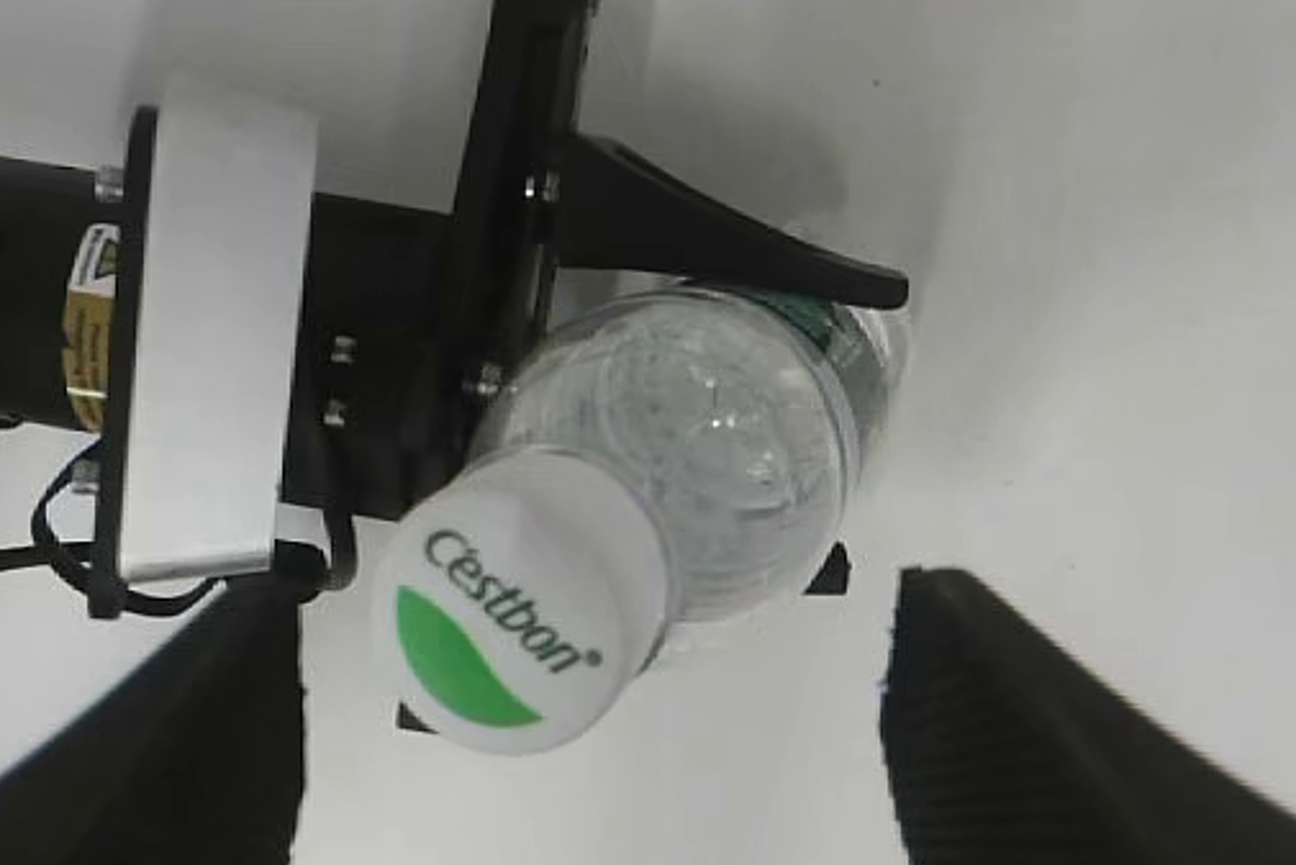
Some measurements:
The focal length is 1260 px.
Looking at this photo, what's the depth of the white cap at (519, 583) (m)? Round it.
Around 0.15 metres.
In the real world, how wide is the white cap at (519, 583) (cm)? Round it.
Around 4 centimetres.
